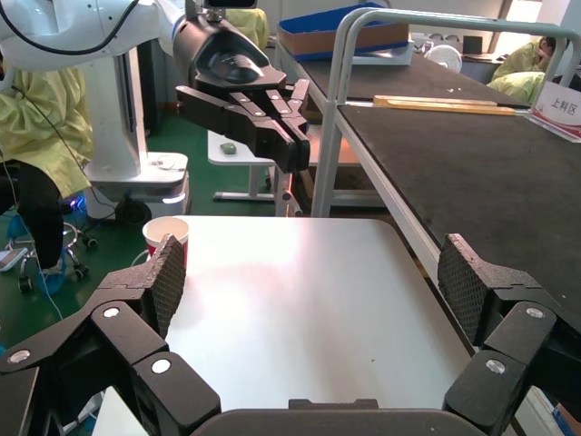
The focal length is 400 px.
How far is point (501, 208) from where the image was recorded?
63.1cm

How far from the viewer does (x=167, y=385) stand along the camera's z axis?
76mm

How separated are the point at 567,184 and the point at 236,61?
0.687 metres

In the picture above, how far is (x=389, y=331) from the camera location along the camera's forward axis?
0.704 m

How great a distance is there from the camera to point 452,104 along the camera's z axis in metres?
1.108

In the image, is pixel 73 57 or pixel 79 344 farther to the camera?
pixel 73 57

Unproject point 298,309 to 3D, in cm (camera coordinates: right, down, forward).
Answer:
(1.4, 16.8, 73.0)

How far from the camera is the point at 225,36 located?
345 millimetres

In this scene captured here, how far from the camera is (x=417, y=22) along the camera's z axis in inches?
39.55

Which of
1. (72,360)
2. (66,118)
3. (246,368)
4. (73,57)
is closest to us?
(72,360)

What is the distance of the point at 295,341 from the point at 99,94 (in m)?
1.608

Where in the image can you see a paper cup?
(167, 232)

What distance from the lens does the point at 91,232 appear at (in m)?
2.093

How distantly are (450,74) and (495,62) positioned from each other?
7.536 feet

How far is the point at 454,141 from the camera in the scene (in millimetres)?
886

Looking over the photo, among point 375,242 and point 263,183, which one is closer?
point 375,242

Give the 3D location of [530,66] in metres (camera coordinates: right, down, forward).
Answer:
(1.825, -1.149, 3.026)

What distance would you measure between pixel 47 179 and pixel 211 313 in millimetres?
1184
